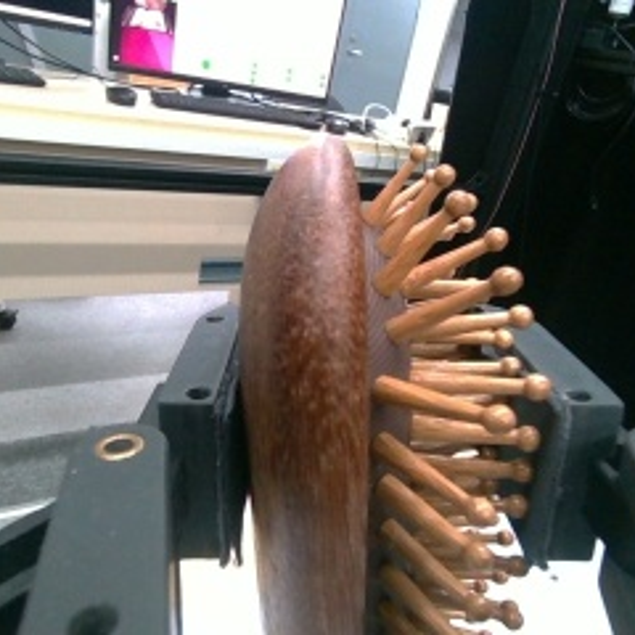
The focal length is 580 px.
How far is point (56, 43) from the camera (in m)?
1.475
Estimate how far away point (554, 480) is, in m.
0.082
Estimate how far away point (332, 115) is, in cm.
159.6
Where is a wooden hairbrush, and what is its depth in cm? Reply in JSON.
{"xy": [406, 329], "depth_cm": 9.3}
